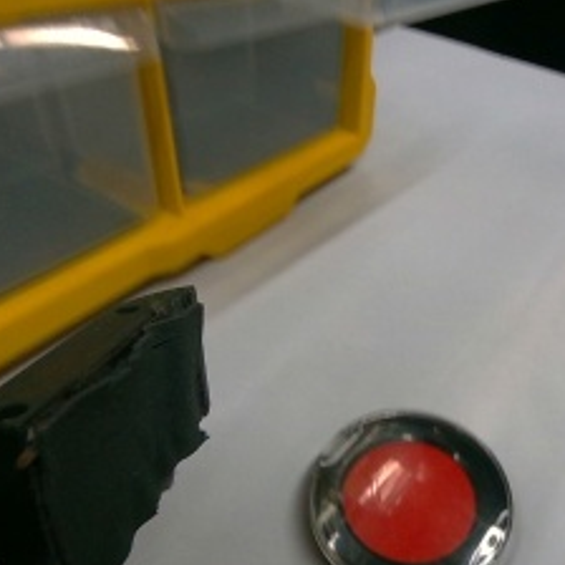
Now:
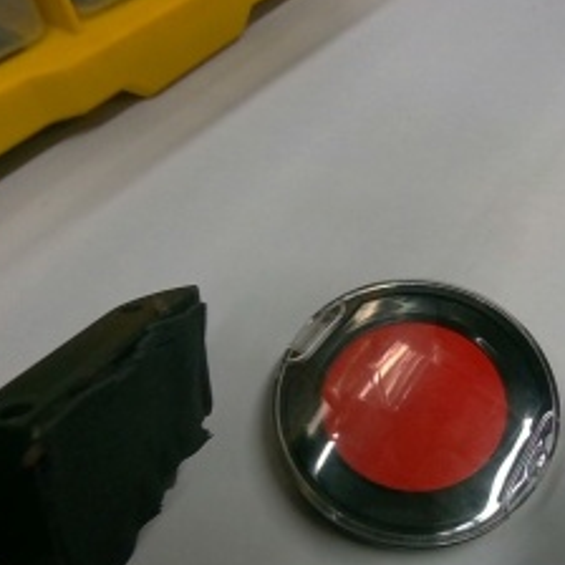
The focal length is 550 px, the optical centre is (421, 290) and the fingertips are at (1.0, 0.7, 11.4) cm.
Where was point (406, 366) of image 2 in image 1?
[404, 471]
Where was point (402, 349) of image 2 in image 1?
[401, 460]
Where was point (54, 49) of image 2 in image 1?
[163, 226]
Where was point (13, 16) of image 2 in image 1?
[140, 202]
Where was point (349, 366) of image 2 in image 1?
[364, 470]
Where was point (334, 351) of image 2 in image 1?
[353, 459]
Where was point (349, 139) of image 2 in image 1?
[366, 299]
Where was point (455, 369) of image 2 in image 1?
[439, 476]
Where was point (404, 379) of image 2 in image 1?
[403, 481]
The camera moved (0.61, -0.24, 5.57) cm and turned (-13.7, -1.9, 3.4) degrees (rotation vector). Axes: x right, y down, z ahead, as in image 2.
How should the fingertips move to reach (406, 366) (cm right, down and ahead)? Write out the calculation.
Match in image 1: (404, 471)
Lens distortion: small
Corrected for the turn = (404, 471) rotated by (13.7, 1.9, -3.4) degrees = (429, 334)
Shift in y = 334 - 366 = -32 px
Pixels from centre = 334 - 290 = 44 px
Depth = (focal length · move down - pixels from centre · move ahead) / shift = (550 · (-0.24) - 44 · 5.57) / (-32) = (-132 - 245.08) / (-32) = -377.08 / (-32) = 11.8 cm
Right of the camera = (x - centre x) · depth / focal length = (406 - 421) · 11.8 / 550 = -0.3 cm
Down from the camera = (y - centre y) · depth / focal length = (366 - 290) · 11.8 / 550 = 1.6 cm
Offset = (right, down, depth) - fingertips = (-0.3, 1.6, 11.8) - (1.0, 0.7, 11.4) = (-1.3, 0.9, 0.4) cm
Between the fingers? yes
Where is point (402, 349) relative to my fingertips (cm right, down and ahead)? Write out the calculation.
Match in image 1: (401, 460)
Lens distortion: small
Corrected for the turn = (401, 460) rotated by (13.7, 1.9, -3.4) degrees = (426, 324)
Shift in y = 324 - 349 = -25 px
Pixels from centre = 324 - 290 = 34 px
Depth = (focal length · move down - pixels from centre · move ahead) / shift = (550 · (-0.24) - 34 · 5.57) / (-25) = (-132 - 189.38) / (-25) = -321.38 / (-25) = 12.9 cm
Right of the camera = (x - centre x) · depth / focal length = (402 - 421) · 12.9 / 550 = -0.4 cm
Down from the camera = (y - centre y) · depth / focal length = (349 - 290) · 12.9 / 550 = 1.4 cm
Offset = (right, down, depth) - fingertips = (-0.4, 1.4, 12.9) - (1.0, 0.7, 11.4) = (-1.4, 0.7, 1.5) cm
Between the fingers? maybe
